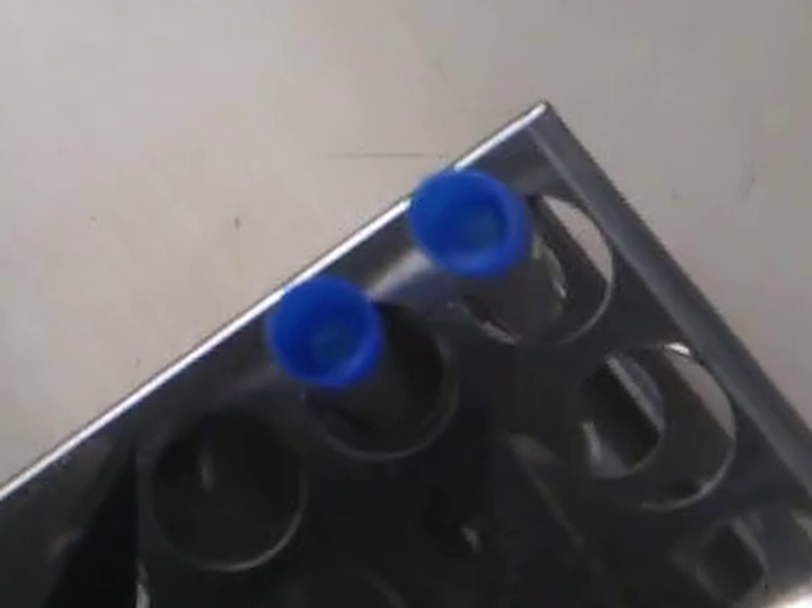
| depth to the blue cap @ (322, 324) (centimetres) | 12 |
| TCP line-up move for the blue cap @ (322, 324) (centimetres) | 0 right; 2 up |
